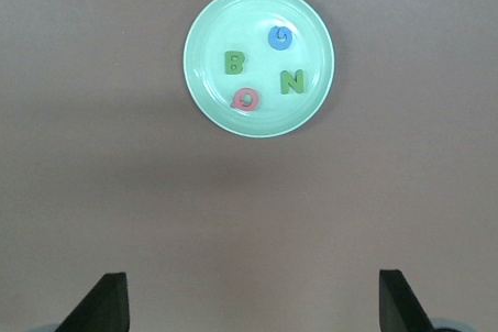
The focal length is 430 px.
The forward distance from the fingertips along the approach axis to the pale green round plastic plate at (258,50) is 43 centimetres.
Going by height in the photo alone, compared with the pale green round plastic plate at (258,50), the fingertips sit lower.
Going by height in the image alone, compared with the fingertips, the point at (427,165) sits higher.
